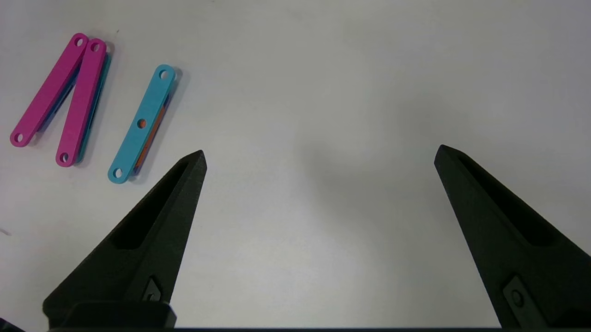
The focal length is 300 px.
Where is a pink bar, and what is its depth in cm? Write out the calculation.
Location: (35, 114)
Edge pixels: (15, 146), (85, 35)
Size in the image = √((85 - 15)² + (146 - 35)²) = 131 px
Physical size ≈ 12.9 cm
Depth = focal length · physical size / size in the image = 300 · 12.9 / 131 = 29.5 cm
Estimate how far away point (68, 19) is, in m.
0.32
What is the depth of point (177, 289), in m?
0.26
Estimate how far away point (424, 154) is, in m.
0.25
